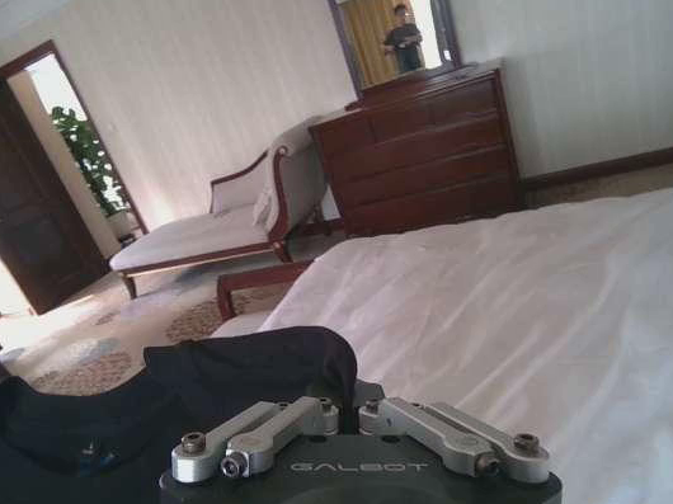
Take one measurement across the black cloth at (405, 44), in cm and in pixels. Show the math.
Physical size ~ 27.5 cm
Edge pixels: (396, 27), (418, 67)
Size in the image = sqrt((418 - 396)**2 + (67 - 27)**2) = 46 px
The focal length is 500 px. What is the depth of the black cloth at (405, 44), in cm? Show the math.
Depth = focal length * physical size / size in the image = 500 * 27.5 / 46 = 298.9 cm
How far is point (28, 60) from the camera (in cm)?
411.7
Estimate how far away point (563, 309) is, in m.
0.991
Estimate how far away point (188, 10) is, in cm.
345.8
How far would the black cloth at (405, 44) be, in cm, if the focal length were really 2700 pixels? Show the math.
Depth = focal length * physical size / size in the image = 2700 * 27.5 / 46 = 1614.1 cm
